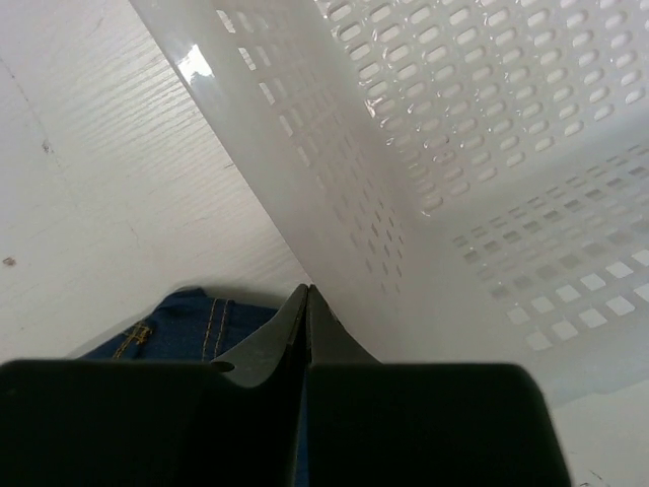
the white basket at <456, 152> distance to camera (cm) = 21
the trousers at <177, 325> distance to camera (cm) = 22
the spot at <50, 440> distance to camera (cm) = 3
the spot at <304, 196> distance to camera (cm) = 12
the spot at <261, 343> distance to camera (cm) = 9
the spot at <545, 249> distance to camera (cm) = 18
